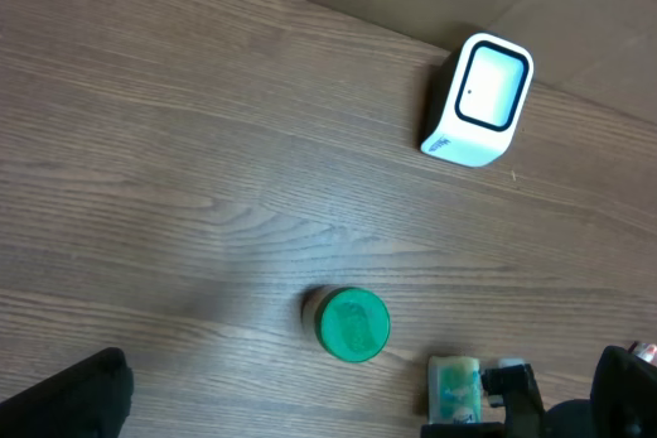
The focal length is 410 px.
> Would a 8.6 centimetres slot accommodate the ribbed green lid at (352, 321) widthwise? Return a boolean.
true
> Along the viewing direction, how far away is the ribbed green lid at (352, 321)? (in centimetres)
37
